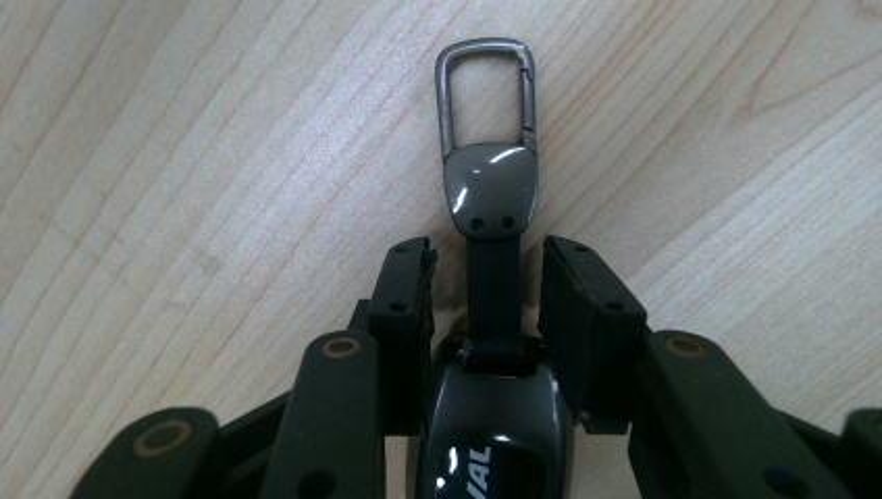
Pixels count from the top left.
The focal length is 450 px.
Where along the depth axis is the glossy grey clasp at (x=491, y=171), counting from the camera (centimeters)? 9.8 centimeters
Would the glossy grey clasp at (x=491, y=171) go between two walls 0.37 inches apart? No
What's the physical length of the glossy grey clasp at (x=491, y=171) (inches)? 1.7 inches
